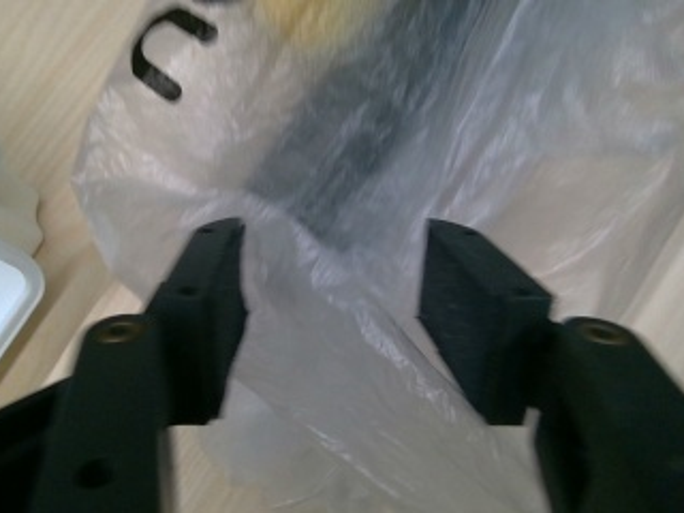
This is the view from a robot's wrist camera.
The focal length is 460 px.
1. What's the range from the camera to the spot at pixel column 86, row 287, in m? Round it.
0.20 m
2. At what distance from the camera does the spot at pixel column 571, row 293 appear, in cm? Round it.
17 cm
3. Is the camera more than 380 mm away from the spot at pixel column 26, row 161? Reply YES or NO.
NO
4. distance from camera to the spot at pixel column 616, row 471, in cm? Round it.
6 cm
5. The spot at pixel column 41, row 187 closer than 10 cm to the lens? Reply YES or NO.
NO
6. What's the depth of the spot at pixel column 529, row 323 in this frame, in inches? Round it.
3 in
